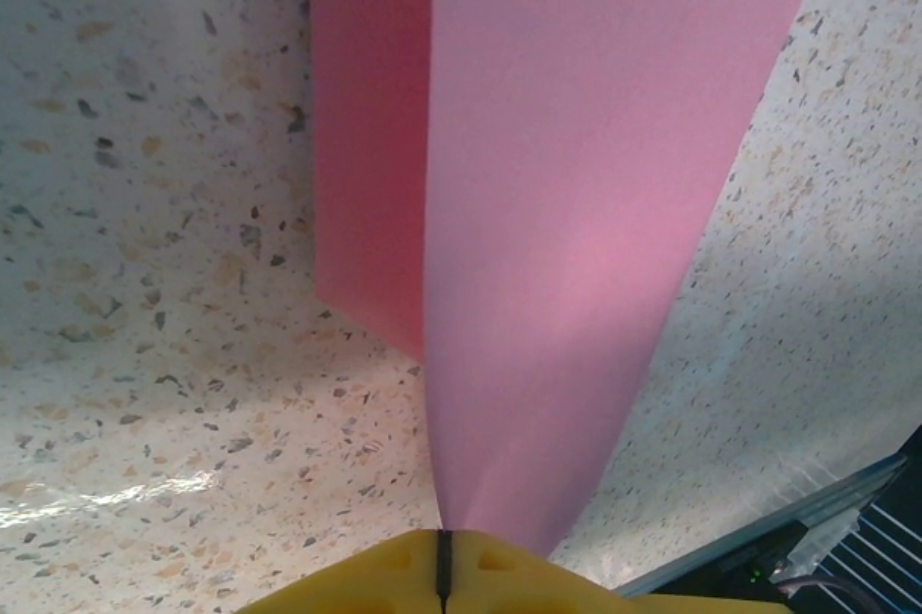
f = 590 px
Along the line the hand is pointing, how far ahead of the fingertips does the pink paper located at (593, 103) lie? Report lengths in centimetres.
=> 3.4 cm
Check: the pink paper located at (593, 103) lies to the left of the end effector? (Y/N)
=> N
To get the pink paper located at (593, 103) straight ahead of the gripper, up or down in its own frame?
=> up
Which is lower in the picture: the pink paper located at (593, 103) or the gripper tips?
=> the gripper tips
